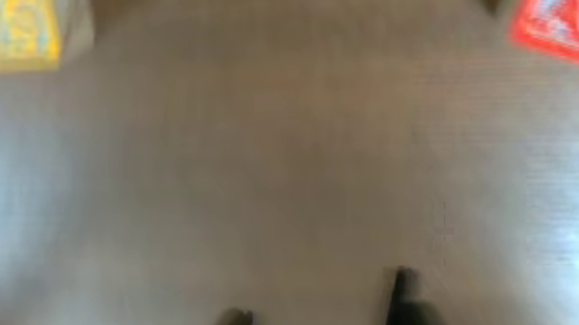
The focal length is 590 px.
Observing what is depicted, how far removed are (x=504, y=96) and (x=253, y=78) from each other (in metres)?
0.104

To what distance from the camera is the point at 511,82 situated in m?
0.233

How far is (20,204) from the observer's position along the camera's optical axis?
11.91 inches

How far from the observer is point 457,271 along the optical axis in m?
0.276

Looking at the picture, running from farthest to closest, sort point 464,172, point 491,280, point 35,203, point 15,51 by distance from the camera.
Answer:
1. point 35,203
2. point 491,280
3. point 464,172
4. point 15,51

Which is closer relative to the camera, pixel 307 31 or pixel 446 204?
pixel 307 31

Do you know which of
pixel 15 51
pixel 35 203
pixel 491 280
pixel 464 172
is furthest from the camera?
pixel 35 203

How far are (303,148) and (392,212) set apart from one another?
50 millimetres

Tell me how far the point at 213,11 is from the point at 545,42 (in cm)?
12.9

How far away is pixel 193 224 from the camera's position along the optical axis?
289mm

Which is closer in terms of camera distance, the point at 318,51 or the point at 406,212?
the point at 318,51

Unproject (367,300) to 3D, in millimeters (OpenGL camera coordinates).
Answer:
(38, -67, -292)

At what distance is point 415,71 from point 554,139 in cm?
6.4

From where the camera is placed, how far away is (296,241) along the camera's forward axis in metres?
0.283

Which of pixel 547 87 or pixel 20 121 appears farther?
pixel 20 121

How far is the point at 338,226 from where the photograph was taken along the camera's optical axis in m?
0.276

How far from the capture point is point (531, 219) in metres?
0.258

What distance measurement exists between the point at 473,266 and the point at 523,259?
22 mm

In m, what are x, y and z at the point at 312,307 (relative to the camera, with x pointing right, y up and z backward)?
(0.012, -0.073, -0.299)

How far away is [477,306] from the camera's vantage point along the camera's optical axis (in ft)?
0.927

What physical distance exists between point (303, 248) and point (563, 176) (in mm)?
120

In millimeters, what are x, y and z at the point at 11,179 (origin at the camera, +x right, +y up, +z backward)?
(-140, -8, -296)

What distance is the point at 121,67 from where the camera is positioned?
260mm
